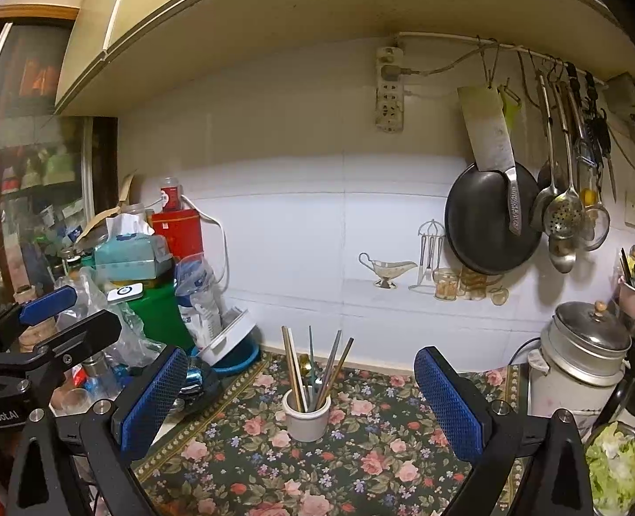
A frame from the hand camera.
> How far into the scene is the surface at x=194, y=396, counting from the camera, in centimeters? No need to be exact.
51
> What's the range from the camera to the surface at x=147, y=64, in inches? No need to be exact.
18
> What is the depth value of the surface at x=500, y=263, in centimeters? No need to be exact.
46
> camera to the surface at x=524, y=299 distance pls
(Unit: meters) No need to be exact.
0.50
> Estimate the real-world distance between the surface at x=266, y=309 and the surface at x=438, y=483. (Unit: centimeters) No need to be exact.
61
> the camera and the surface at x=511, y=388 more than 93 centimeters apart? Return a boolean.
False
